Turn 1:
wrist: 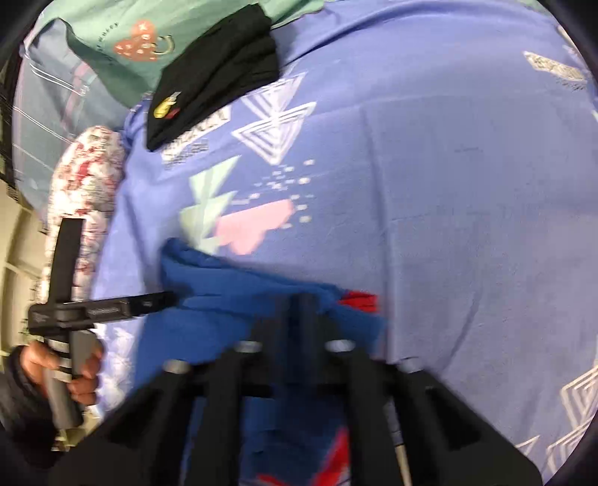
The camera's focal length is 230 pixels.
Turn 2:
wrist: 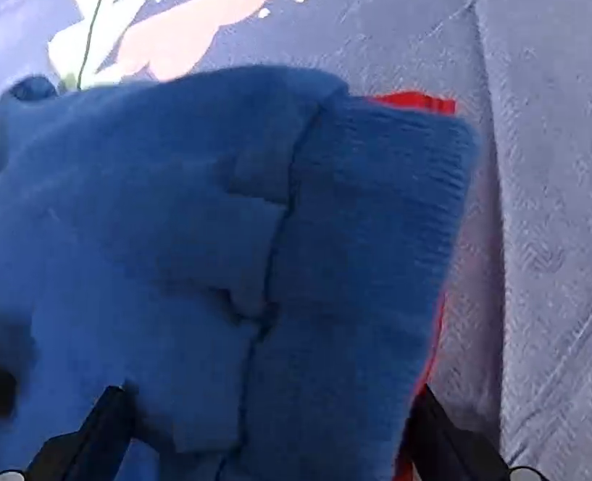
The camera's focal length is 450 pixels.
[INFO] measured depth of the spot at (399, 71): 14.2 centimeters
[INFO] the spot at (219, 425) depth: 9.7 centimeters
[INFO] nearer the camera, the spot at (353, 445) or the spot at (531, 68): the spot at (353, 445)
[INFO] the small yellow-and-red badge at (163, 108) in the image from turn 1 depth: 29.1 centimeters
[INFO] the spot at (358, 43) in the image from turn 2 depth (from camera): 15.1 centimeters
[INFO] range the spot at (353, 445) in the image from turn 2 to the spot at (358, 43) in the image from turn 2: 13.2 centimeters
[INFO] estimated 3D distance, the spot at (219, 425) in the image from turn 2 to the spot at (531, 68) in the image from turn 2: 13.9 centimeters
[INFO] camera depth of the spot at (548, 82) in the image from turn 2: 11.9 centimeters
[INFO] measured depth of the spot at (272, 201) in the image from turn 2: 10.3 centimeters
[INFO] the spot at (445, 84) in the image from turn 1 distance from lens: 16.4 centimeters
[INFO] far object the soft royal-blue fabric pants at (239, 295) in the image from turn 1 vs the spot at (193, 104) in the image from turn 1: the spot at (193, 104) in the image from turn 1
